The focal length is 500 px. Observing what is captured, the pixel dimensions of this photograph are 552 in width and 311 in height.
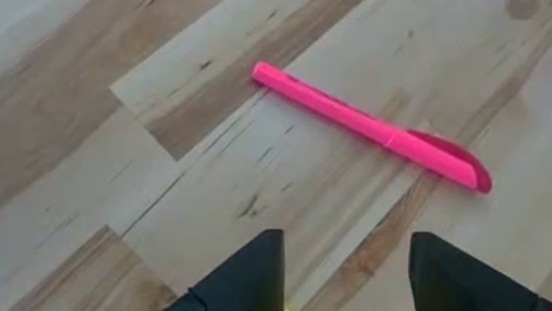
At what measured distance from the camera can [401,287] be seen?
9.61 inches

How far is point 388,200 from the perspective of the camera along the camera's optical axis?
25.1cm

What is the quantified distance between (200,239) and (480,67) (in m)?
0.18

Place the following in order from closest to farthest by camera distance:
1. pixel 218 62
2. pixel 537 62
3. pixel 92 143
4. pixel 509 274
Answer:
pixel 92 143, pixel 218 62, pixel 509 274, pixel 537 62

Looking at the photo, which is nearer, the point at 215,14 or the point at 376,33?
the point at 215,14

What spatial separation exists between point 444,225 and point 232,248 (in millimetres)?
112

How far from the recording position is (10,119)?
213 mm

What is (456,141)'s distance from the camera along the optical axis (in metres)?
0.27

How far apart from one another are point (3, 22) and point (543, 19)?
0.29 meters

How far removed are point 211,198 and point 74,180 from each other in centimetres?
5.7

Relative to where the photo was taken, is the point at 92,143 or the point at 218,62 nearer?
the point at 92,143

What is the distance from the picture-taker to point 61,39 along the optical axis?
224 millimetres

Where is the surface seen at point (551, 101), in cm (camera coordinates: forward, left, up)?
(29.2, -16.7, 3.3)

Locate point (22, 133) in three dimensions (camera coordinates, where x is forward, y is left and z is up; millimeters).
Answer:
(213, 104, 9)

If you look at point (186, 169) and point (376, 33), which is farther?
point (376, 33)

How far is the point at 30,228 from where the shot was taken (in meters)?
0.21

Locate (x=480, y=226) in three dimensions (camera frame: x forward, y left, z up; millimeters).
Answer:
(262, -111, -38)

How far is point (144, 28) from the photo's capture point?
0.23 metres

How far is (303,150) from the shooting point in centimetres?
24.4

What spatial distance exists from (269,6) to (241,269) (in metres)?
0.19

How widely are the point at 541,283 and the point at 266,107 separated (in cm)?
18.1

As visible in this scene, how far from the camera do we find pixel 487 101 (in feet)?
0.92

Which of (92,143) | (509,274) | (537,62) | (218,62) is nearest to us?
(92,143)
